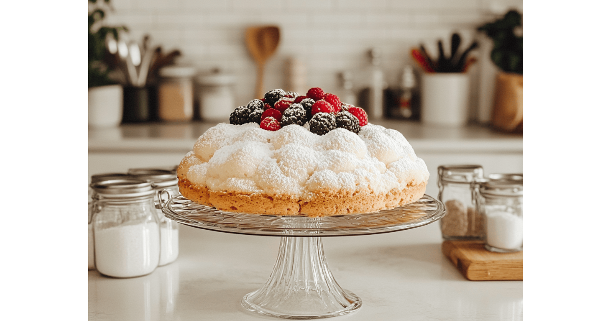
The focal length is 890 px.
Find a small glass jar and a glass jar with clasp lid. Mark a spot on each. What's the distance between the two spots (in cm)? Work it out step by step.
Small glass jar: at (125, 228), depth: about 99.4 cm
Glass jar with clasp lid: at (165, 223), depth: about 104.6 cm
Gap across the image: about 3.7 cm
Depth gap = 104.6 - 99.4 = 5.2 cm
Straight-line distance = sqrt(gap across the image^2 + depth gap^2) = sqrt(3.7^2 + 5.2^2) = 6.4 cm
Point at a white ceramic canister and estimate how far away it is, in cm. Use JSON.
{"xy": [445, 99], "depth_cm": 193.9}
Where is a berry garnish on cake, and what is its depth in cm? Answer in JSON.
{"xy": [301, 111], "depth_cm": 95.8}
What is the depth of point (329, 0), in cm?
205.2
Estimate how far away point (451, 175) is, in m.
1.132
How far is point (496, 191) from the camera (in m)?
1.049
